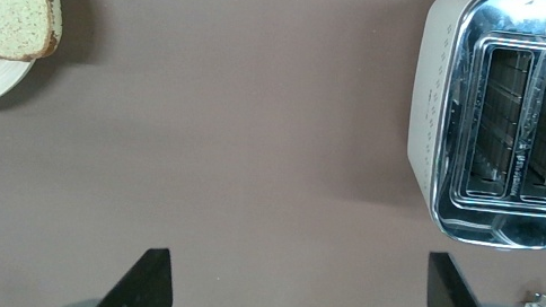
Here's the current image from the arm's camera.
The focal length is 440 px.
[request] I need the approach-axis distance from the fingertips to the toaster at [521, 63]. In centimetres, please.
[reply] 25.2 centimetres along the approach axis.
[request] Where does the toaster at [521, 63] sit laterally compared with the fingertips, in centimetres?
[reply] Close to 19.1 centimetres right.
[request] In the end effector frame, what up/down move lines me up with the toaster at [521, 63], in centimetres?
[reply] Moving 6.7 centimetres up aligns it.
